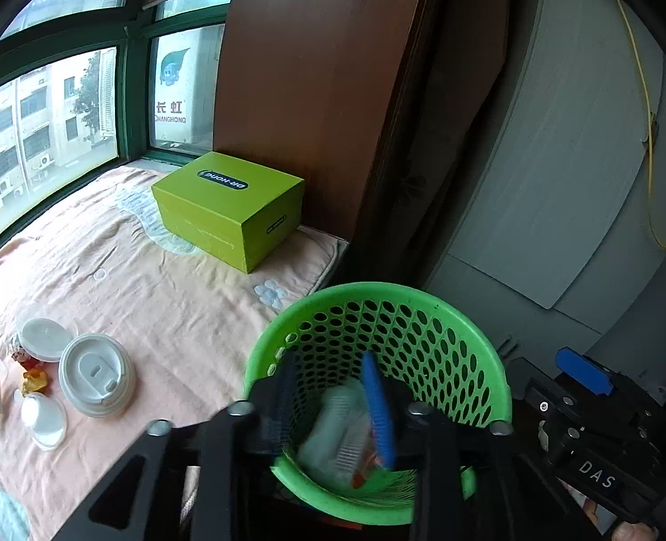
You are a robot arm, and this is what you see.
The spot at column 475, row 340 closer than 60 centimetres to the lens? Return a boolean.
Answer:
true
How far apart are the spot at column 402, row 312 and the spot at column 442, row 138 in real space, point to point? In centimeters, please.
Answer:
48.0
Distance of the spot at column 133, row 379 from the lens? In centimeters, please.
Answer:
21.2
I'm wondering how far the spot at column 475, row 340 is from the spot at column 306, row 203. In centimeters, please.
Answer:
33.1
